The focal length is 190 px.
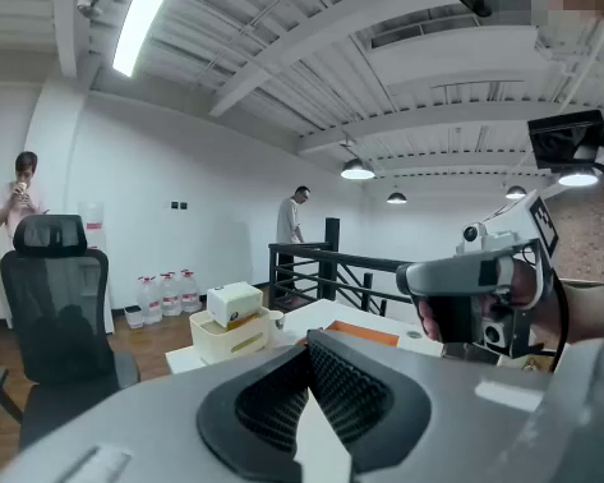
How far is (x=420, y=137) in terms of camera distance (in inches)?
110.94

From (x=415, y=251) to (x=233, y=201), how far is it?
3.696 m

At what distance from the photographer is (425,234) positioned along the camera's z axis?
12.071ft

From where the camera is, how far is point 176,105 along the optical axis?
6.422 feet

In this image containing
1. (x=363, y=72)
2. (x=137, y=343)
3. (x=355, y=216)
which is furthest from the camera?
(x=355, y=216)

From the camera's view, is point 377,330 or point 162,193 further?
point 162,193

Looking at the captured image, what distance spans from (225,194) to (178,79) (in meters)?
1.717

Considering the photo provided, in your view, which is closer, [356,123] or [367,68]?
[367,68]

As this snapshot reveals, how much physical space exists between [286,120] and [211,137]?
1.308 meters

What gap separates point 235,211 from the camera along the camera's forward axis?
275.0 centimetres

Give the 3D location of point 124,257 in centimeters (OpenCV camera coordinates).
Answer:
(-202.5, 18.0, 174.6)

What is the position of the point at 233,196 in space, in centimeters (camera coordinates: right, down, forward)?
(-101.0, -66.8, 270.4)

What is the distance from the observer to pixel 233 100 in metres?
2.033

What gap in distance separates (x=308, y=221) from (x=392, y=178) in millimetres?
2381

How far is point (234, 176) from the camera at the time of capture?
2.688m

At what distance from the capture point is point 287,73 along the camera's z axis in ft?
6.152

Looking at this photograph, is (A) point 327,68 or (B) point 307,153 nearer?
(A) point 327,68

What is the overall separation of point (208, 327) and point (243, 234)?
8.115 ft

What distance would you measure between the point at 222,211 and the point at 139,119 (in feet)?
5.301

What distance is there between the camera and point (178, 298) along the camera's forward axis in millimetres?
2146

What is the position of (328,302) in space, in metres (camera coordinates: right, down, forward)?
(0.147, 0.333, 1.023)

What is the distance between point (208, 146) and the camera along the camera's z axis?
236.9 centimetres

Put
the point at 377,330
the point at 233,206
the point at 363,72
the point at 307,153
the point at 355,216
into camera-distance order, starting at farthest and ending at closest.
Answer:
the point at 355,216
the point at 307,153
the point at 233,206
the point at 363,72
the point at 377,330
